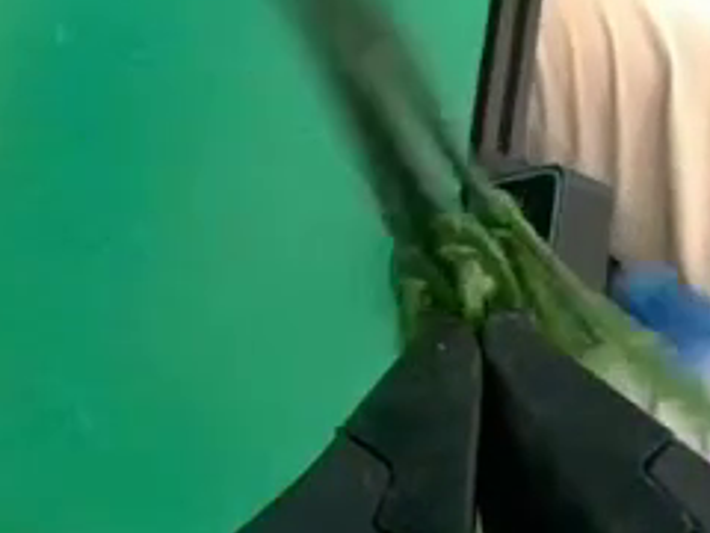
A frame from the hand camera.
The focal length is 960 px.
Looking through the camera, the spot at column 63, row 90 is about 30 cm away.
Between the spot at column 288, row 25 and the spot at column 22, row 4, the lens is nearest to the spot at column 22, row 4.
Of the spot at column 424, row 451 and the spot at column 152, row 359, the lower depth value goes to the spot at column 424, row 451.
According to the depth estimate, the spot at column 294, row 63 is 34 cm from the camera.
